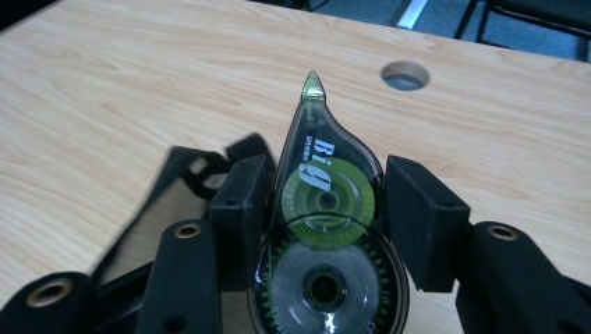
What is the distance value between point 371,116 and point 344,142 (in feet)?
0.66

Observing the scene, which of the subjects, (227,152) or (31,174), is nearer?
(227,152)

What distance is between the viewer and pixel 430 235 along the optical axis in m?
0.07

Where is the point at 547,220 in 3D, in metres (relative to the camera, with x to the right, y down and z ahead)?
(0.180, 0.039, 0.215)

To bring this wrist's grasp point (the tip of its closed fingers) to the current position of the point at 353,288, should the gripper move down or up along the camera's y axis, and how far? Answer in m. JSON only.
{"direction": "down", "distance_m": 0.026}

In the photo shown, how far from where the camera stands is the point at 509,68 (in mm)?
312

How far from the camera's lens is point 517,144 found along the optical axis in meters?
0.26

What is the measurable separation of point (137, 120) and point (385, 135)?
0.25 meters

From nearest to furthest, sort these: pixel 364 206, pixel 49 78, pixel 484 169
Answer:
pixel 364 206
pixel 484 169
pixel 49 78

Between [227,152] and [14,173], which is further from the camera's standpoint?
[14,173]

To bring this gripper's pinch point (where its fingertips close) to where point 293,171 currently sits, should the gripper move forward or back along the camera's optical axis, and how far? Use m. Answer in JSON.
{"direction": "back", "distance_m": 0.019}

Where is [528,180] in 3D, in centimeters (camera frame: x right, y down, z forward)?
(18.3, 1.1, 23.5)

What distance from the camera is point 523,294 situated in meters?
0.05

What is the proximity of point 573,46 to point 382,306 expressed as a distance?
59.35 inches

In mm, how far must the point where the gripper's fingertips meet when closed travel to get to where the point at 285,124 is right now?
184

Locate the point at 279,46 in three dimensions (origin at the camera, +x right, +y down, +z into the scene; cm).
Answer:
(-1.9, -14.6, 36.6)

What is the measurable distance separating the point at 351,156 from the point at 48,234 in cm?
26.5

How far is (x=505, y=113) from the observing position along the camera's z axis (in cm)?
27.7

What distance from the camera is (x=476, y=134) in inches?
10.43

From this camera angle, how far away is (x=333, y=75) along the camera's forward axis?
32.6cm

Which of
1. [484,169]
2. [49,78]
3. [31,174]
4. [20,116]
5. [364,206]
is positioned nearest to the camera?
[364,206]

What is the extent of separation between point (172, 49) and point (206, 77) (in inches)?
3.28

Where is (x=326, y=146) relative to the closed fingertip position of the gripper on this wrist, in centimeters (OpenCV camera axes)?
(0.1, -1.3, -1.6)

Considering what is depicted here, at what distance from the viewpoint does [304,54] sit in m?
0.35

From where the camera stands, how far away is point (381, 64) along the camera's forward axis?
0.33 meters

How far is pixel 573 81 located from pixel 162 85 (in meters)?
0.42

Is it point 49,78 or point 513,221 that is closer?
point 513,221
